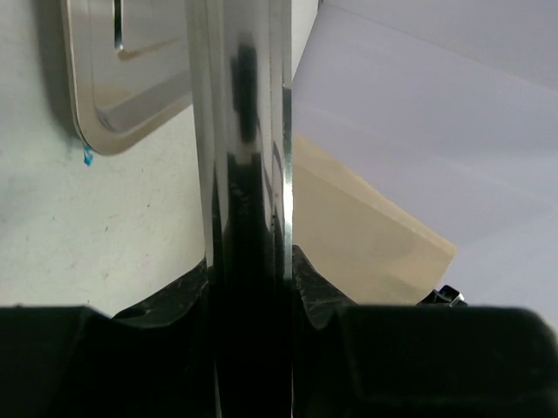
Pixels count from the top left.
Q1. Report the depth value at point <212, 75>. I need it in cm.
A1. 7.5 centimetres, roughly.

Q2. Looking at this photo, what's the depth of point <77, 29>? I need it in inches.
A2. 4.9 inches from the camera.

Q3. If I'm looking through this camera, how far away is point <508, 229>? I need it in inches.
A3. Approximately 34.8 inches.

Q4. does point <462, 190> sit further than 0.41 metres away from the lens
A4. yep

